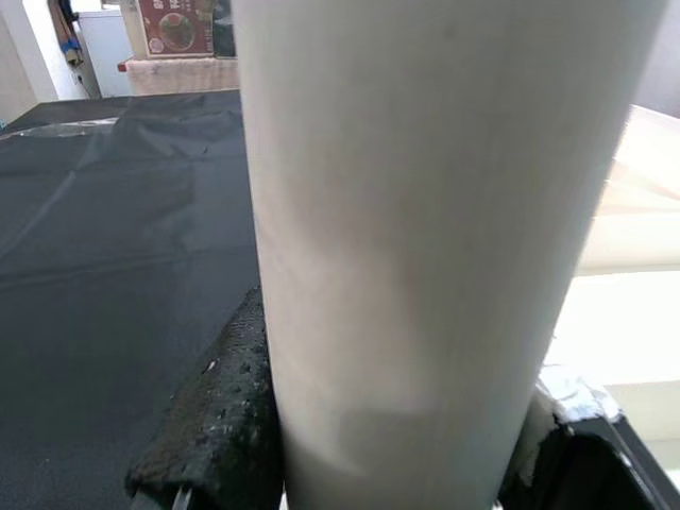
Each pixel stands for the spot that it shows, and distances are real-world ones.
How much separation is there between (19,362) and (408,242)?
25.6cm

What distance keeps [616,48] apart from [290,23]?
33 mm

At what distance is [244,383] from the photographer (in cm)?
6.0

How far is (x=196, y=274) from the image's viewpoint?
0.969 feet

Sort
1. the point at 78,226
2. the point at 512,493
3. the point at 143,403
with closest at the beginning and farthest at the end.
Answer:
the point at 512,493 < the point at 143,403 < the point at 78,226

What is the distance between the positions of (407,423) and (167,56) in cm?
147.5

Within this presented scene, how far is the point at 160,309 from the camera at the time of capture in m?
0.263

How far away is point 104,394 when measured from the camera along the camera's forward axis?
0.207 meters

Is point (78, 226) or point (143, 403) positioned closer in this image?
point (143, 403)

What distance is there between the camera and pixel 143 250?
325 mm

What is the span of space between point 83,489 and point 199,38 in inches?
53.97

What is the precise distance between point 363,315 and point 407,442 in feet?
0.057

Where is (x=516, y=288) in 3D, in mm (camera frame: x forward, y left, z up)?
(53, -21, -4)

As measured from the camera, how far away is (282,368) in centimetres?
5.8

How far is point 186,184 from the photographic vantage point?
433mm

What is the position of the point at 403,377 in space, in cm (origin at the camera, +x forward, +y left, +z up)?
(5.3, -0.8, -1.5)

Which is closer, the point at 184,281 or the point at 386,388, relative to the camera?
the point at 386,388

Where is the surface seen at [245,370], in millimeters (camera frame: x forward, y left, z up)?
(62, 14, -16)

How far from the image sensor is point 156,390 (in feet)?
0.685

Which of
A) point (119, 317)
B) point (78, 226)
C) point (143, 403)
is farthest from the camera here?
point (78, 226)

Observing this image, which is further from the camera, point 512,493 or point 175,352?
point 175,352

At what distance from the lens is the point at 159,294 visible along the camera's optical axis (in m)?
0.275
